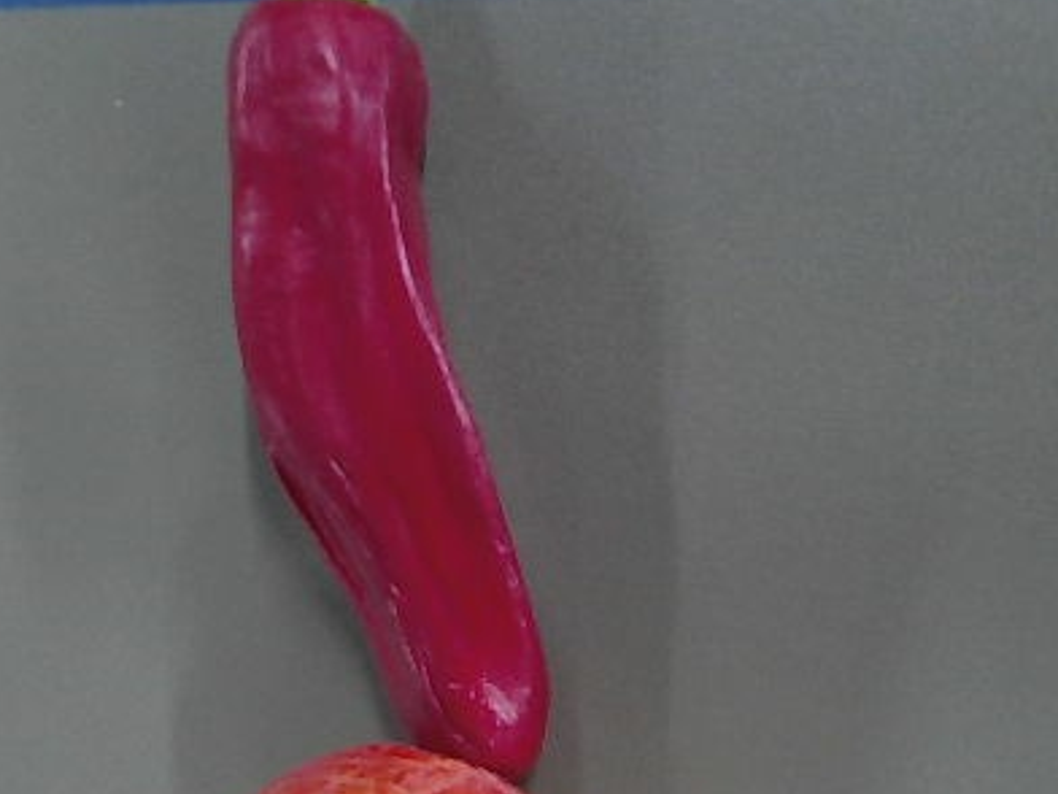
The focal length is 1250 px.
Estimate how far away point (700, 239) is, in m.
0.226
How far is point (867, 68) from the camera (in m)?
0.220
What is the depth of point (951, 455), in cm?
22.3
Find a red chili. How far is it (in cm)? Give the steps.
Pixel: (371, 438)
Edges: (247, 368), (440, 329)
Span in the image = √((440 − 247)² + (368 − 329)²) = 197 px
Actual span ≈ 3.2 cm
Distance = focal length × actual span ÷ span in the image = 1250 × 3.2 ÷ 197 = 20.3 cm
